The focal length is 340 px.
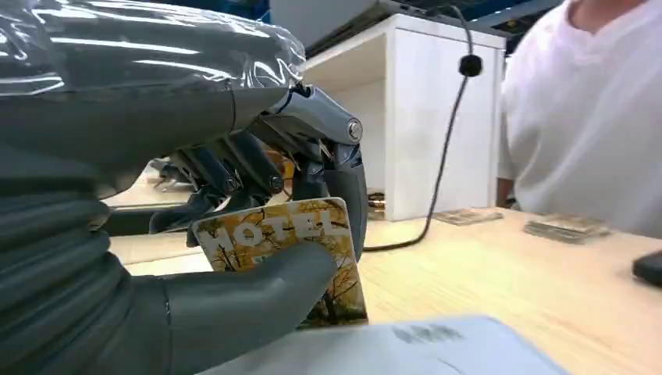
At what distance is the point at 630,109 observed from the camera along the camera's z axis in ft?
1.297

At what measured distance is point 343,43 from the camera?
47.1 cm

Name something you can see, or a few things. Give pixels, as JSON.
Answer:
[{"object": "card", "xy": [278, 245]}]

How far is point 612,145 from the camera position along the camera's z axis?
41.6cm

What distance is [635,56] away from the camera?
39.2 cm

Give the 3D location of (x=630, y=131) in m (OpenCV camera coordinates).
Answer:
(0.358, -0.070, 0.399)

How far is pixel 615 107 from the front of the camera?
40.8 centimetres

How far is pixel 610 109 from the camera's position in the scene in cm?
41.2

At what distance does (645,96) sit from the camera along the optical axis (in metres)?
0.383

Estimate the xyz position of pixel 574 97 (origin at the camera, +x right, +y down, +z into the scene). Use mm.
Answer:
(327, -124, 447)

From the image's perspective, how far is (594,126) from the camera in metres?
0.430
